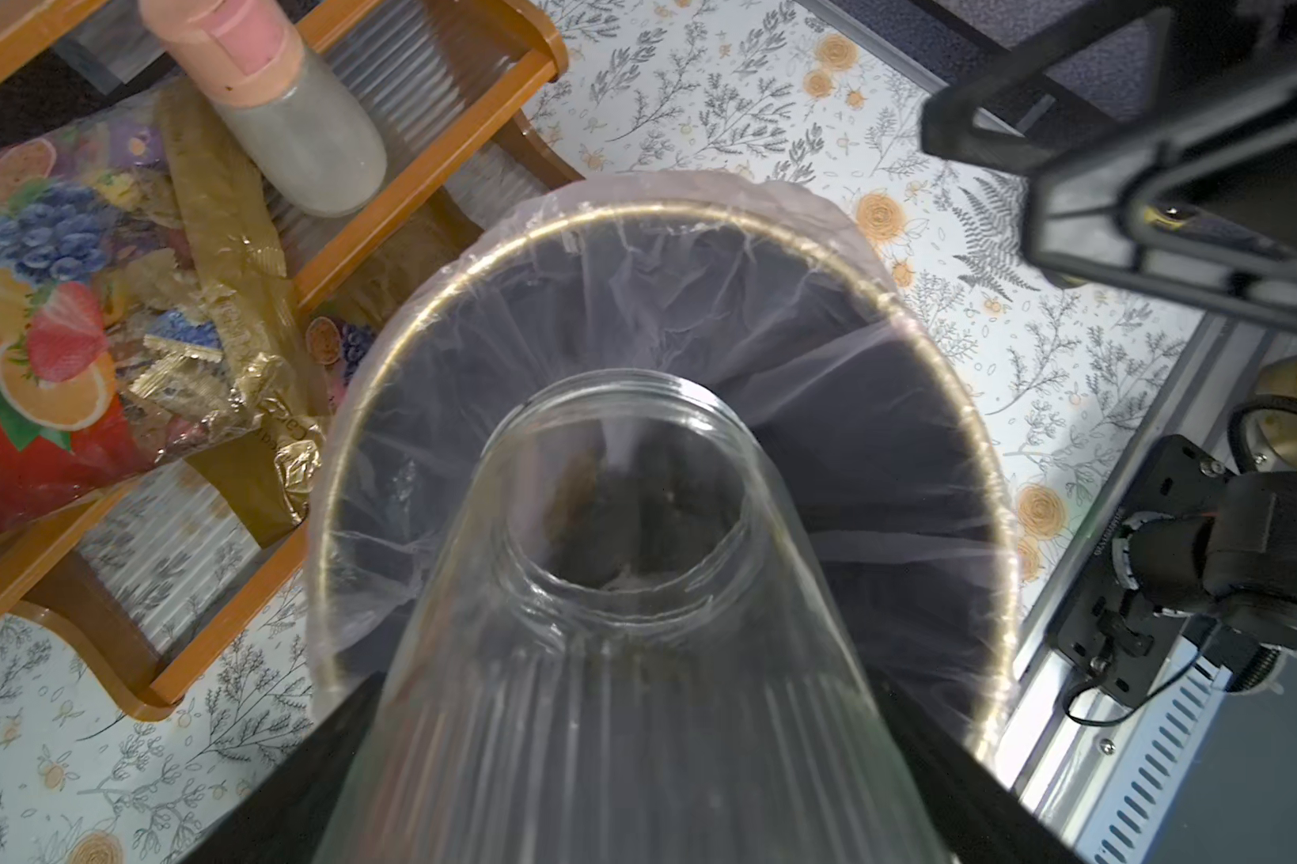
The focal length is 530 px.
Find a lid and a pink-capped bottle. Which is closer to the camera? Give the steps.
Lid: at (209, 9), depth: about 21.4 cm
Pink-capped bottle: at (293, 114), depth: about 25.8 cm
Compare the depths: 21.4 < 25.8
Answer: lid
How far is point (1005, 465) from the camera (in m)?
0.44
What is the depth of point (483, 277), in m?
0.19
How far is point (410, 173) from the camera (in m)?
0.32
